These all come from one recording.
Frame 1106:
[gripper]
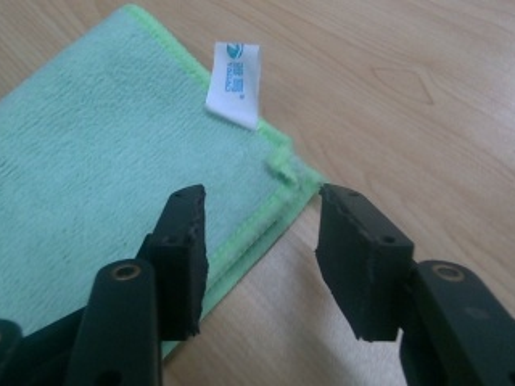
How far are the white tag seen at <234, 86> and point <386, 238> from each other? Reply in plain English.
roughly 9.7 cm
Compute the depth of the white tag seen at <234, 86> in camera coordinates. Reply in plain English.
Looks like 14.6 cm.
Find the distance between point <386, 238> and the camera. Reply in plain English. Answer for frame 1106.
The camera is 7.5 cm from point <386, 238>.
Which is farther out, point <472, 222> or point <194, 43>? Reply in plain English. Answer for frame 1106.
Point <194, 43>, I'd say.
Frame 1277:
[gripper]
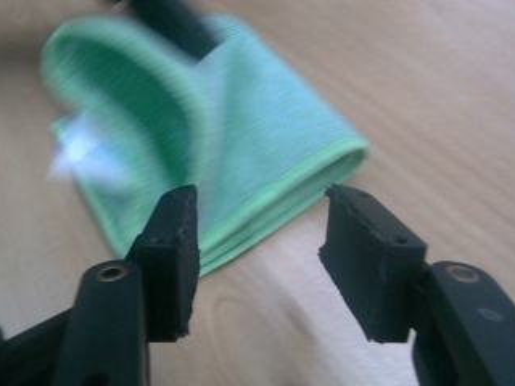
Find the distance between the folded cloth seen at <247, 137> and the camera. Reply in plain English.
About 16.5 cm.
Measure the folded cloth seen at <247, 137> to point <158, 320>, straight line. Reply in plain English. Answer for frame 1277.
I'd say 10.6 cm.
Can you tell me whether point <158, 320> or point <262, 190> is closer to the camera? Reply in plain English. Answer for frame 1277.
Point <158, 320> is closer to the camera.
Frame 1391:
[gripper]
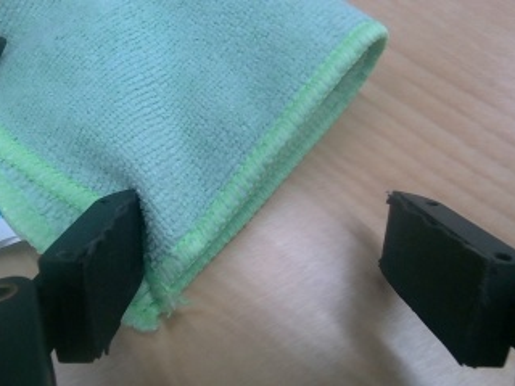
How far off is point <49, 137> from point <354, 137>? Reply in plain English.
It's about 10.0 cm.
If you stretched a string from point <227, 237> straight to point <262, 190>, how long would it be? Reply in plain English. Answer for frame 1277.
About 2.5 cm apart.
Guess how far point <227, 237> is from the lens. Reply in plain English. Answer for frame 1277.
I'd estimate 15.1 cm.
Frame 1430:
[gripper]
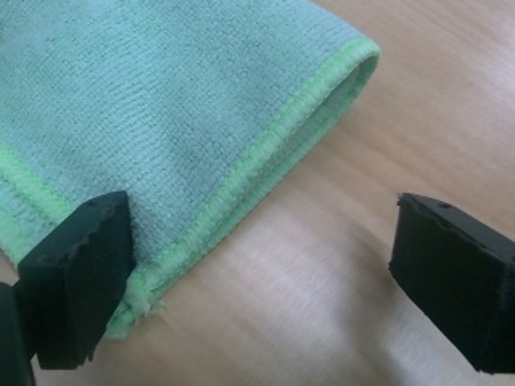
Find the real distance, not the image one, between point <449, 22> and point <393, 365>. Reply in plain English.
Best guess: 14.6 cm.
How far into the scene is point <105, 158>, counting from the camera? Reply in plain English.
It's about 9.2 cm away.
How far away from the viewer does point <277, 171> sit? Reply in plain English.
It's about 11.3 cm away.
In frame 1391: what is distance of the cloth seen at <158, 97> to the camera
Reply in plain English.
About 10.3 cm from the camera.
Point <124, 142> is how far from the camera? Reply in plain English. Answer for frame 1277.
Looks like 16.9 cm.
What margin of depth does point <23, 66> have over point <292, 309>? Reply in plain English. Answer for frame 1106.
I'd say 4.7 cm.
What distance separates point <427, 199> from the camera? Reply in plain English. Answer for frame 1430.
The camera is 8.7 cm from point <427, 199>.
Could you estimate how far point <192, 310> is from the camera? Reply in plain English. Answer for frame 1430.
Looks like 9.9 cm.
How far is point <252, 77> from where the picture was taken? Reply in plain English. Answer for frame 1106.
It's 14.8 cm away.
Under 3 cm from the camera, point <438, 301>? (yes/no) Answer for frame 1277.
No.
